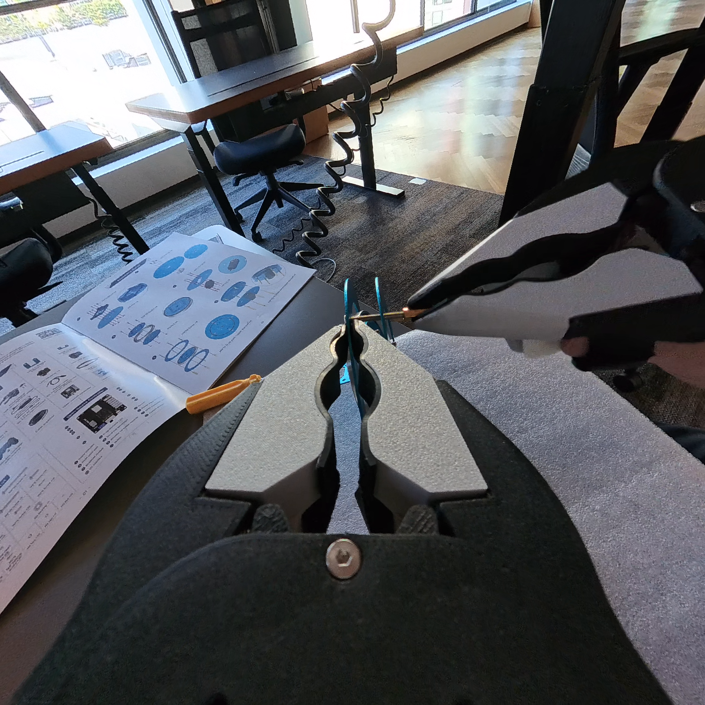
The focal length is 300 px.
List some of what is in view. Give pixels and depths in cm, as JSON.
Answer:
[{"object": "orange tool handle", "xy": [221, 393], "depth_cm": 26.7}, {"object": "dark counter", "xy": [297, 324], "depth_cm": 32.9}, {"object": "brass screw", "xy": [381, 315], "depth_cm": 15.2}, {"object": "open instruction booklet", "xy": [114, 343], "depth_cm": 35.1}]

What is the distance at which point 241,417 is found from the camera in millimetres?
83

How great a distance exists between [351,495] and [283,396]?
0.144 metres

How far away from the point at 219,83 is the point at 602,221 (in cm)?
166.4

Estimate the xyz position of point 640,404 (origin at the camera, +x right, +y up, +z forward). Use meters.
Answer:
(0.872, -0.158, 0.895)

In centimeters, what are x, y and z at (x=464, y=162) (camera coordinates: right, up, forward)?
(81.6, 138.0, 215.2)

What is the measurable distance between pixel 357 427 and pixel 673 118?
153.2 cm

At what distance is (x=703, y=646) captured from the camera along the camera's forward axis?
0.447 ft

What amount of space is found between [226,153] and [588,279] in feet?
6.605

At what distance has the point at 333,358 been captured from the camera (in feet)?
0.349

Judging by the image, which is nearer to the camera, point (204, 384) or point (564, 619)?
point (564, 619)

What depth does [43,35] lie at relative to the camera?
6.687ft

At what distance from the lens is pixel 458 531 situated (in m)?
0.057

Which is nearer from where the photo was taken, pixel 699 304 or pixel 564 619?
pixel 564 619

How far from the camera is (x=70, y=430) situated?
0.863 feet

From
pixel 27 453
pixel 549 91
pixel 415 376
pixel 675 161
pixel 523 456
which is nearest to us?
pixel 523 456

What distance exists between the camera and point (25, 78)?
2063 mm

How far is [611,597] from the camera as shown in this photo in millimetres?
151
